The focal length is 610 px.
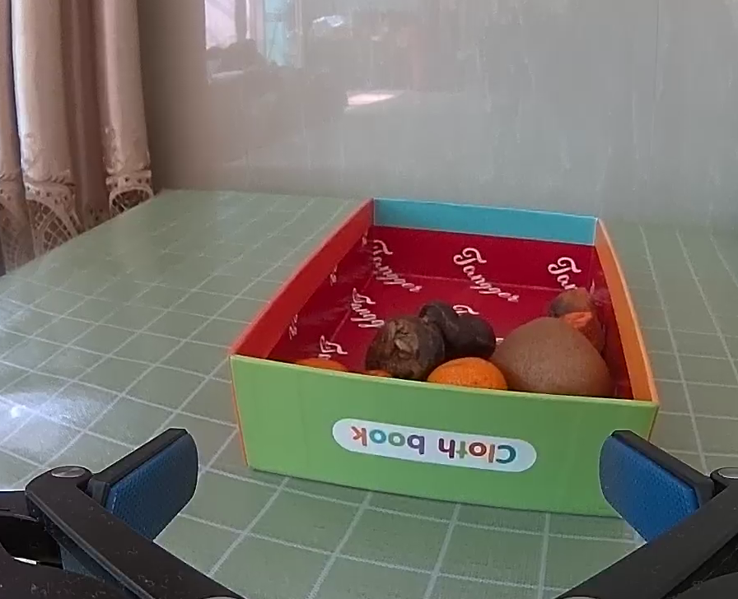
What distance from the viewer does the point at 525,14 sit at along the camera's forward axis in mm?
572

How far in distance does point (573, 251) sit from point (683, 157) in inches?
10.36

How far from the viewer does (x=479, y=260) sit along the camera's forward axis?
1.445ft

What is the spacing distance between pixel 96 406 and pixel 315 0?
52.1cm

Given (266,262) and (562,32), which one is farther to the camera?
(562,32)

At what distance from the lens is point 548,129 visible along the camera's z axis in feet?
2.004

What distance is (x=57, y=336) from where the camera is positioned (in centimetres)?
37.3

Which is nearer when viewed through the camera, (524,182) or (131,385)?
(131,385)

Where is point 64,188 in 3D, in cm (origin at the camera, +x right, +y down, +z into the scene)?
(-37.0, -13.3, 67.4)

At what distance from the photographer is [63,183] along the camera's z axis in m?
0.672

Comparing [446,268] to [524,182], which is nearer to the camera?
[446,268]

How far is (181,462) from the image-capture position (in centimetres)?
12.3

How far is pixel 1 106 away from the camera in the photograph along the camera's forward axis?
2.024ft

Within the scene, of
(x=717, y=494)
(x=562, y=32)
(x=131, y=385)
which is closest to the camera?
(x=717, y=494)

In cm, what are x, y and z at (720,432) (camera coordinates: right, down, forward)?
(17.8, 6.9, 27.3)

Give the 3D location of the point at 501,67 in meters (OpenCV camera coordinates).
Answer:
(0.136, -0.243, 0.602)

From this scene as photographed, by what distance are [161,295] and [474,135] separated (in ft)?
1.238

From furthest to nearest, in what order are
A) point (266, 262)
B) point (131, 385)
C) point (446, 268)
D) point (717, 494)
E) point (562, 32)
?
point (562, 32) > point (266, 262) > point (446, 268) > point (131, 385) > point (717, 494)

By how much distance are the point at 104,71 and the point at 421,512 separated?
25.75 inches

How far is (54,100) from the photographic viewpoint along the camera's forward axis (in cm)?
63.6

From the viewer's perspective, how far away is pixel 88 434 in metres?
0.282

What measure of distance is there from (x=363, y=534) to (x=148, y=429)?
0.415ft

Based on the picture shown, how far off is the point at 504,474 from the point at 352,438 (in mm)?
61
